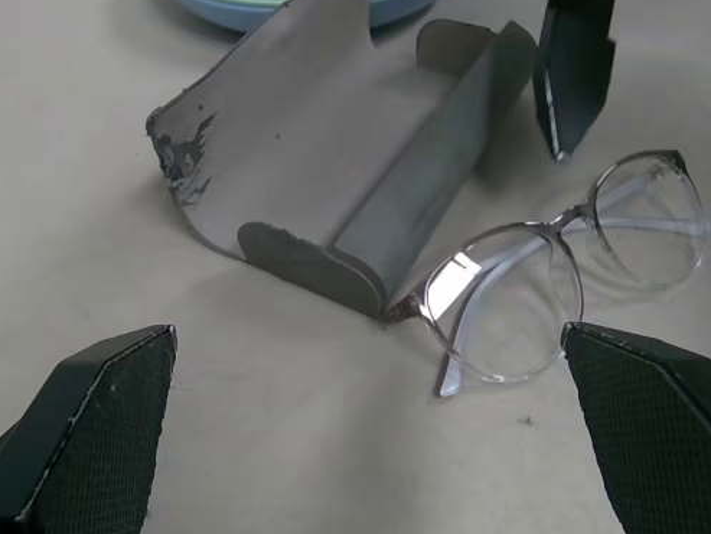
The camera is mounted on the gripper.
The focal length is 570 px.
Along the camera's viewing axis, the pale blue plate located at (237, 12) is 29 centimeters out.
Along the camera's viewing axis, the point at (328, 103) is 27 centimeters out.
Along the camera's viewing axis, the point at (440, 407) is 17 centimeters out.
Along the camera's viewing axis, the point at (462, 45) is 27 centimeters out.
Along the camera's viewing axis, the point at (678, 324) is 19 centimeters out.
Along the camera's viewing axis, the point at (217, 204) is 22 centimeters out.
